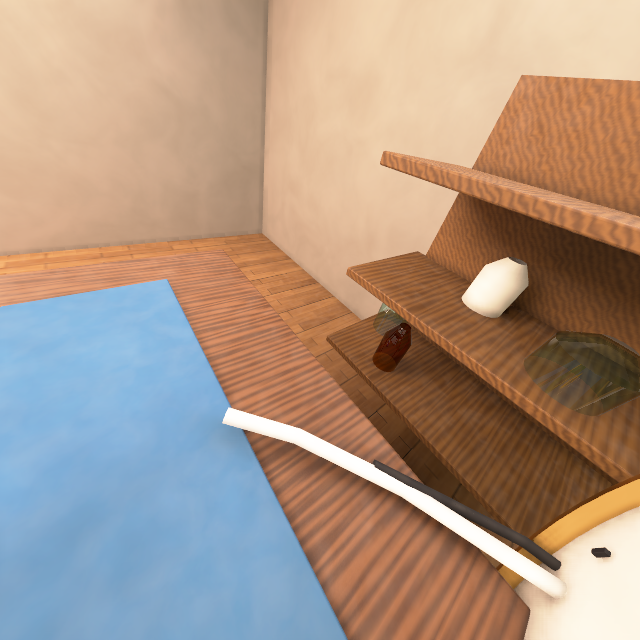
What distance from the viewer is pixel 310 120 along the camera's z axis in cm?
168.2

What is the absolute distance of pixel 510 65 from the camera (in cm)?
86.0

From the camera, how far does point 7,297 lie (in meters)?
0.50

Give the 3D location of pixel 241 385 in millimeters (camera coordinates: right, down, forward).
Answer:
(-155, 129, 449)

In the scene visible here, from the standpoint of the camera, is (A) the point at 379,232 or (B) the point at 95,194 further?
(B) the point at 95,194

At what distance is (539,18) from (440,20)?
394mm

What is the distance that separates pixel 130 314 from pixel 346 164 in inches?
62.75

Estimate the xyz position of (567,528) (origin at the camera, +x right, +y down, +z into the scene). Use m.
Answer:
(0.358, 0.302, 0.330)

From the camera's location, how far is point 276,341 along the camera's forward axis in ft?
1.81

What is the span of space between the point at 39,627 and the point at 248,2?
289.8cm

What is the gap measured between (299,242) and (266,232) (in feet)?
2.23

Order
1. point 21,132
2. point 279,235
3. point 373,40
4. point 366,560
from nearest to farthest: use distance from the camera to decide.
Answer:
point 366,560
point 373,40
point 21,132
point 279,235

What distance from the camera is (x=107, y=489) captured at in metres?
0.30

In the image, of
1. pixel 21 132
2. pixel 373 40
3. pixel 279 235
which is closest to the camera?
pixel 373 40

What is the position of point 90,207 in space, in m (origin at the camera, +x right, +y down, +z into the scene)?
(-1.766, -0.866, 1.754)

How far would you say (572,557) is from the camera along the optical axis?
30.7 centimetres

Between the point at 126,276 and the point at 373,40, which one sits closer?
the point at 126,276

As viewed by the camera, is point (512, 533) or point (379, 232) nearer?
point (512, 533)

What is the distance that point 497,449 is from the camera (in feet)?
2.41

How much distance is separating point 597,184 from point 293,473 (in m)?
0.97

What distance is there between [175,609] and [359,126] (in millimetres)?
1930

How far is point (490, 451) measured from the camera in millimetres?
726

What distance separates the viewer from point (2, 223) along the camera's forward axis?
5.075 feet
